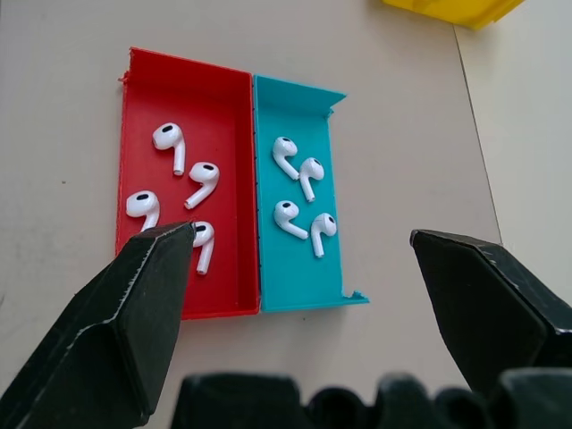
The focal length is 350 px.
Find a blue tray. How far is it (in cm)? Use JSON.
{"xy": [298, 281], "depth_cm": 23.7}
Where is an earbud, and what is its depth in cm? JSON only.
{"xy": [167, 136], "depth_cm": 21.1}
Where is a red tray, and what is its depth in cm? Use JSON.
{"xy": [201, 97], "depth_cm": 23.6}
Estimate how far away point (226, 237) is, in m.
0.224
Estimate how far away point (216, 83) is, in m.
0.227
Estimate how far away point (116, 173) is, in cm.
21.3
